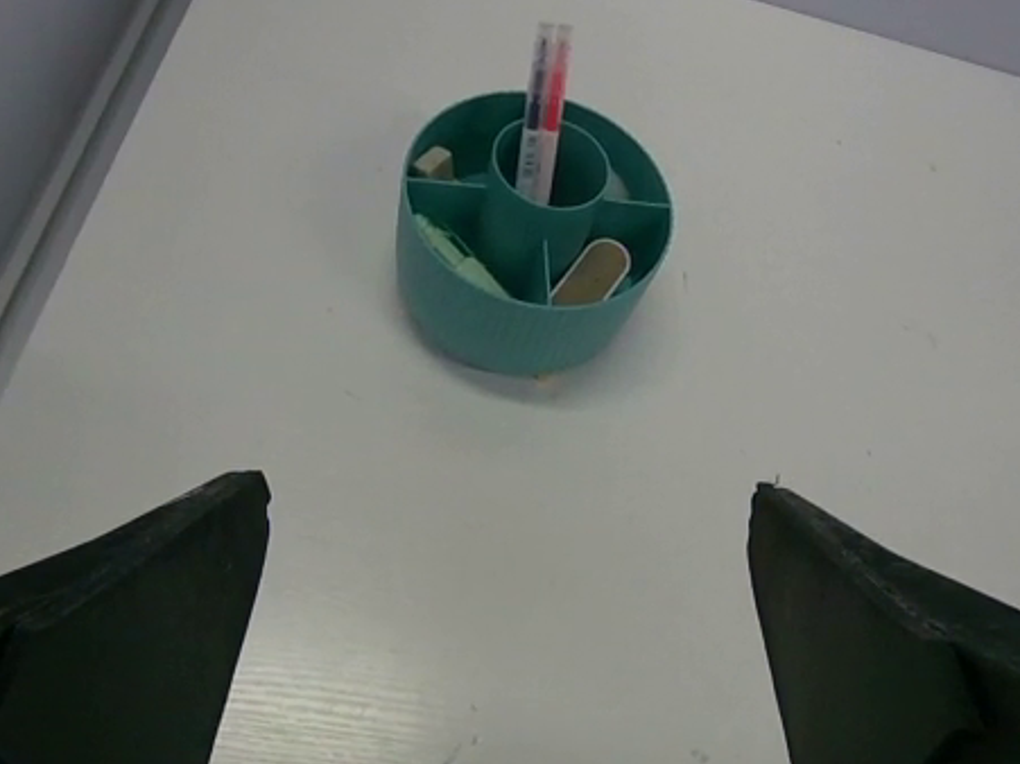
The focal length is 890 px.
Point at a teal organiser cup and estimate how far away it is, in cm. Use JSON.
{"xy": [489, 319], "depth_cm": 45.9}
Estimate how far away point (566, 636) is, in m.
0.468
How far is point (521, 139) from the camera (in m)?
0.472
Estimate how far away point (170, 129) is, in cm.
56.1
